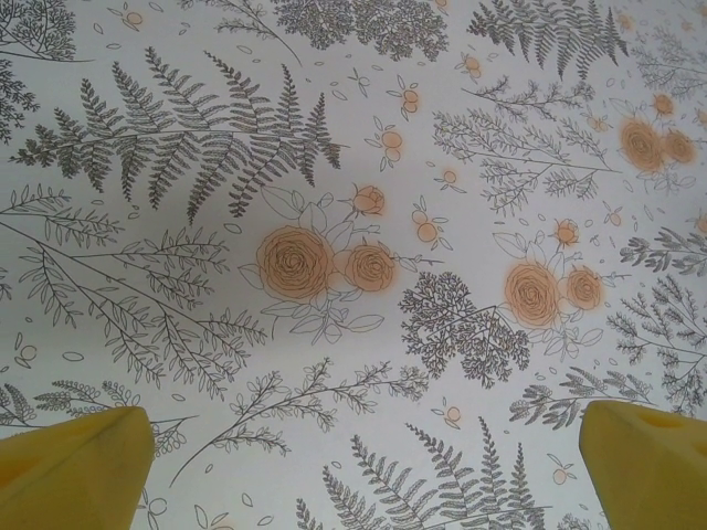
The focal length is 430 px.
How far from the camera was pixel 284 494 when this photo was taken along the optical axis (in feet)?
0.640

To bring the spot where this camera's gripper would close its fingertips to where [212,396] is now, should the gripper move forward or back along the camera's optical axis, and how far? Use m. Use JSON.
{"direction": "forward", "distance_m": 0.103}

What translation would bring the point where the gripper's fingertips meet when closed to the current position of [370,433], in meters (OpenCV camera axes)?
(0.005, 0.049, 0.120)

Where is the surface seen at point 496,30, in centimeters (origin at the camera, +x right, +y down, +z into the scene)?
(10.4, -17.5, 31.7)

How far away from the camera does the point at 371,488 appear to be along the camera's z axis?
207mm

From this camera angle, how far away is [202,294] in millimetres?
207

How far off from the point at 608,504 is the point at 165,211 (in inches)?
8.12

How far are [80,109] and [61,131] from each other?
0.015 m

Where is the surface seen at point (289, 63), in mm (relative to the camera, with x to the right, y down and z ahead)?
(-40, -121, 255)

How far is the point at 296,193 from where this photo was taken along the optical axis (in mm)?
235

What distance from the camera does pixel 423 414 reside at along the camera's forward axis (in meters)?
0.225

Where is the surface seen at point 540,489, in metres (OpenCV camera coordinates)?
(0.101, 0.123, 0.234)

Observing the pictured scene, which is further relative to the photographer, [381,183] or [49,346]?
[381,183]

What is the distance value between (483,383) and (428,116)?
0.168m

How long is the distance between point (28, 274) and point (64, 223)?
27 millimetres

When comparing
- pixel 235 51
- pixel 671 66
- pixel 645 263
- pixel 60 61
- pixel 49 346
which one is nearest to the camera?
pixel 49 346

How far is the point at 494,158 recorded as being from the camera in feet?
0.932

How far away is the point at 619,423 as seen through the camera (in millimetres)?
80

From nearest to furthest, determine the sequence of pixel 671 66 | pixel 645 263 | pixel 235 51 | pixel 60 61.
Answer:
pixel 60 61, pixel 235 51, pixel 645 263, pixel 671 66

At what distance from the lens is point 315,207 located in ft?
0.775

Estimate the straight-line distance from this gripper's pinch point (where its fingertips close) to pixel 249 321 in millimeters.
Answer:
129

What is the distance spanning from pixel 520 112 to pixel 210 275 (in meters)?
0.238

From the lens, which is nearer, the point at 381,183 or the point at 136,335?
the point at 136,335

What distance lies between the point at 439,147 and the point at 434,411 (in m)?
0.159

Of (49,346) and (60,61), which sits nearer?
(49,346)

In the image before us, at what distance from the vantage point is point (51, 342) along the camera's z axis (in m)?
0.183

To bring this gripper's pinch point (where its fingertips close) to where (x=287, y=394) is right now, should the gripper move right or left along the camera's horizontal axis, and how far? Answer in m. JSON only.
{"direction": "left", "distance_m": 0.035}
